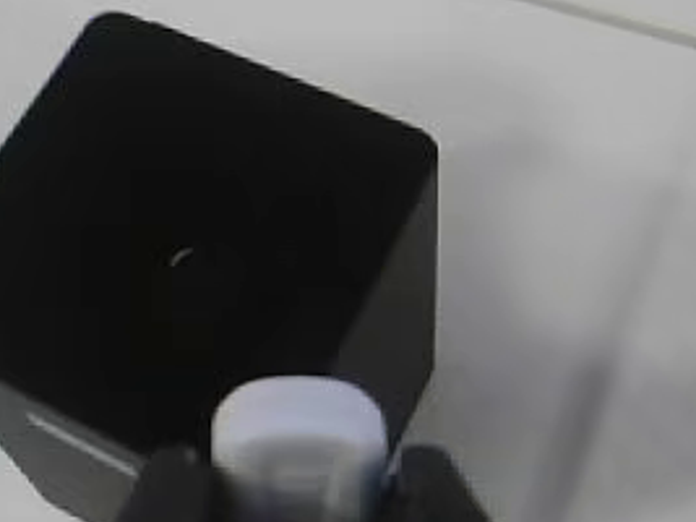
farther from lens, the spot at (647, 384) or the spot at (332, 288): spot at (647, 384)
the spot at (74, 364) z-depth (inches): 8
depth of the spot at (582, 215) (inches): 13
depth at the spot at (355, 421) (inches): 4
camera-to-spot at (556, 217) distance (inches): 13
